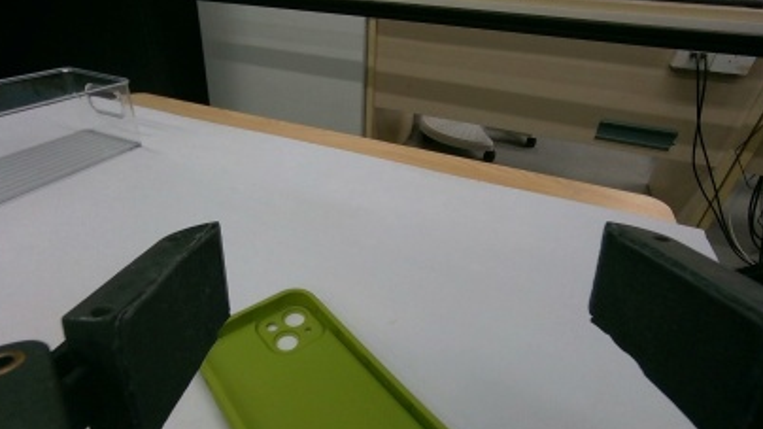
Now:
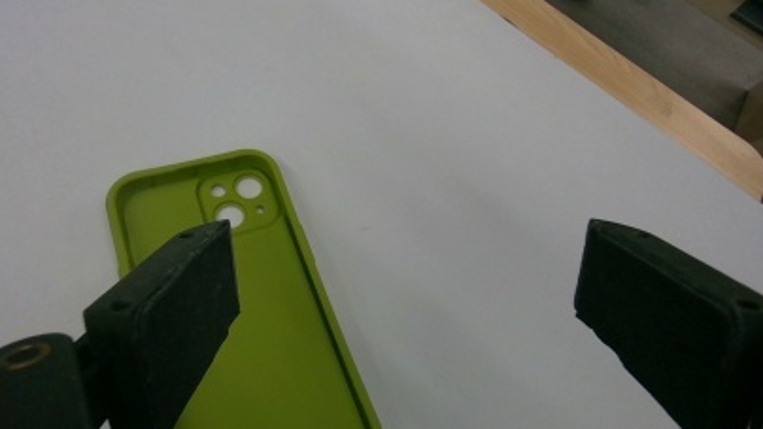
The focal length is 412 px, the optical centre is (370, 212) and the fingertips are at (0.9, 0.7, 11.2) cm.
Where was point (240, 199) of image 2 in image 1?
[291, 328]
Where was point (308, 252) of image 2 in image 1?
[359, 345]
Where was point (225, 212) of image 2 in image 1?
[282, 341]
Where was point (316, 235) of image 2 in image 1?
[360, 333]
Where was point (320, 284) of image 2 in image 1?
[377, 363]
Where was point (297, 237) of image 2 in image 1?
[346, 336]
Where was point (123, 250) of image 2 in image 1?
[217, 382]
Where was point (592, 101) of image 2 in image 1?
[519, 198]
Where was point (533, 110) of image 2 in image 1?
[482, 215]
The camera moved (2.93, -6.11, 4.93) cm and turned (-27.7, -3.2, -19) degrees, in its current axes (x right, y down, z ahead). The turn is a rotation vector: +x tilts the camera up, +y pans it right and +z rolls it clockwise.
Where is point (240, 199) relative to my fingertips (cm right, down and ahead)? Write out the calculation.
Match in image 1: (291, 328)
Lens distortion: small
Corrected for the turn = (291, 328) rotated by (27.7, 3.2, 19) degrees = (315, 100)
Shift in y = 100 - 199 = -99 px
Pixels from centre = 100 - 212 = -112 px
Depth = (focal length * move down - pixels from centre * move ahead) / shift = (412 * (-6.11) - (-112) * 4.93) / (-99) = (-2517.32 - (-552.16)) / (-99) = -1965.16 / (-99) = 19.9 cm
Right of the camera = (x - centre x) * depth / focal length = (240 - 370) * 19.9 / 412 = -6.3 cm
Down from the camera = (y - centre y) * depth / focal length = (199 - 212) * 19.9 / 412 = -0.6 cm
From the fingertips = (right, down, depth) - fingertips = (-6.3, -0.6, 19.9) - (0.9, 0.7, 11.2) = (-7.2, -1.3, 8.7) cm
Would closing now pinch that exact spot? no
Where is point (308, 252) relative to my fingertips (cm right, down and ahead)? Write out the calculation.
Match in image 1: (359, 345)
Lens distortion: small
Corrected for the turn = (359, 345) rotated by (27.7, 3.2, 19) degrees = (373, 138)
Shift in y = 138 - 252 = -114 px
Pixels from centre = 138 - 212 = -74 px
Depth = (focal length * move down - pixels from centre * move ahead) / shift = (412 * (-6.11) - (-74) * 4.93) / (-114) = (-2517.32 - (-364.82)) / (-114) = -2152.5 / (-114) = 18.9 cm
Right of the camera = (x - centre x) * depth / focal length = (308 - 370) * 18.9 / 412 = -2.8 cm
Down from the camera = (y - centre y) * depth / focal length = (252 - 212) * 18.9 / 412 = 1.8 cm
From the fingertips = (right, down, depth) - fingertips = (-2.8, 1.8, 18.9) - (0.9, 0.7, 11.2) = (-3.7, 1.1, 7.7) cm
Would closing now pinch that exact spot? no
